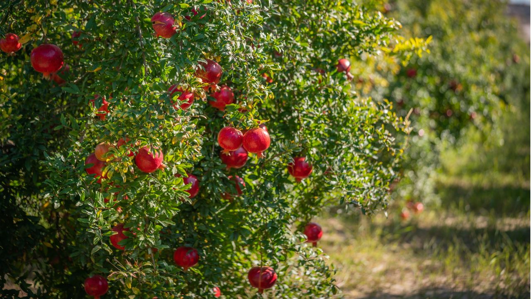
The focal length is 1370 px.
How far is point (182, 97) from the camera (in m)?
4.60
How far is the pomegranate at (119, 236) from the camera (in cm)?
472.3
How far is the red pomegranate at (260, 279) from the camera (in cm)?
503.7
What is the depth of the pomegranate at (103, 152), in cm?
456.5
